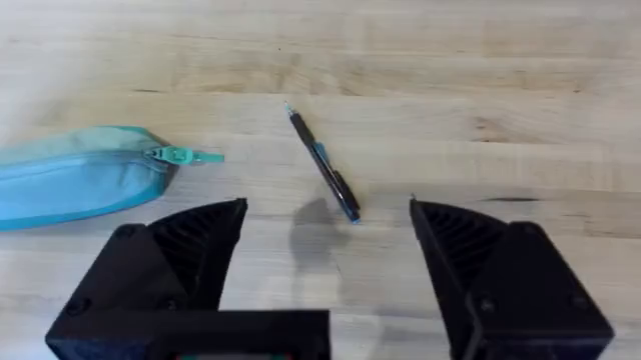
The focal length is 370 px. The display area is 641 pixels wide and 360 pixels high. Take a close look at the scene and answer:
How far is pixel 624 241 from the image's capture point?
0.358m

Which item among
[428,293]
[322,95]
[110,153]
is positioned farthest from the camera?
[322,95]

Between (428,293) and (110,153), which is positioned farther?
(428,293)

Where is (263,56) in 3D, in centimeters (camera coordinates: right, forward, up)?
(-6.7, 40.3, 13.1)

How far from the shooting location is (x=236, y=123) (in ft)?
1.303

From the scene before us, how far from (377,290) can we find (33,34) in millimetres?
485

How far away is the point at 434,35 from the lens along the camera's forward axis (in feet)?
1.288

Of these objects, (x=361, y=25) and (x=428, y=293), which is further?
(x=361, y=25)

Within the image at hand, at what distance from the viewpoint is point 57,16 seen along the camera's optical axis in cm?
42.6

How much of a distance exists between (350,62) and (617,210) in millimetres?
307

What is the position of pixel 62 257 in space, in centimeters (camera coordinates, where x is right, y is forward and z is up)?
(-28.3, 39.4, -8.9)

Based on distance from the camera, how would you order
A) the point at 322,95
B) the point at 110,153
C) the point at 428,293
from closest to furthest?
1. the point at 110,153
2. the point at 428,293
3. the point at 322,95

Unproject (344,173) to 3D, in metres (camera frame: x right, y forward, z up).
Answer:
(0.020, 0.384, 0.002)

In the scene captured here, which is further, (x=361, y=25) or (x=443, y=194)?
(x=361, y=25)

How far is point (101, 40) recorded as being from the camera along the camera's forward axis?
0.418 meters

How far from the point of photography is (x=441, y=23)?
0.394m

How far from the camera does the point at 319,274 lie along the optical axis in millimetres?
376

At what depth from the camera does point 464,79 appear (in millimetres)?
385

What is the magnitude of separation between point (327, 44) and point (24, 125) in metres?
0.353

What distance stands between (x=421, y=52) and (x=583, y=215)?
23.2cm

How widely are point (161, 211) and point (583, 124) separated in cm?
44.8

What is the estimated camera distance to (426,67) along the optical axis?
389 millimetres

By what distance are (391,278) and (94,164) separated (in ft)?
0.963
